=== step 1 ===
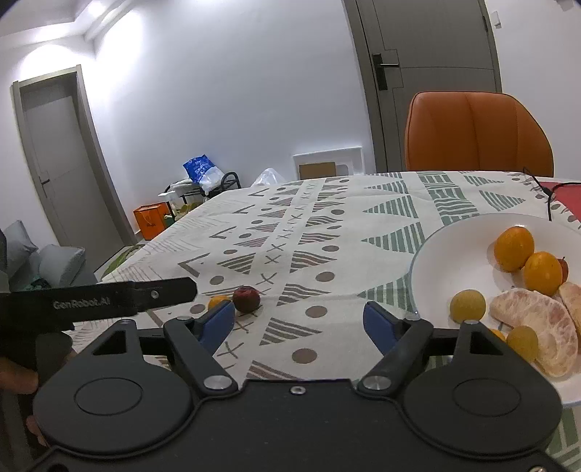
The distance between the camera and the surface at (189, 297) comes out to 180 mm.
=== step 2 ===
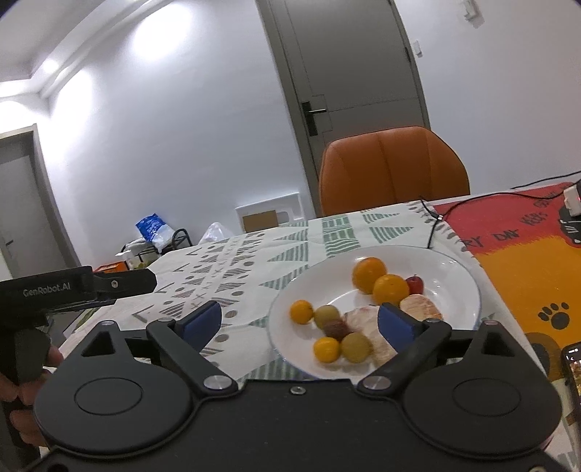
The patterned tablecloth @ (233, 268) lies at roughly 470 mm from the camera.
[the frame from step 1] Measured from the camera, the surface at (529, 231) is 193 mm away.
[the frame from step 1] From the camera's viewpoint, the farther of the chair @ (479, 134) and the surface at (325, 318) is the chair @ (479, 134).
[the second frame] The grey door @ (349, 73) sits 1470 mm from the camera.
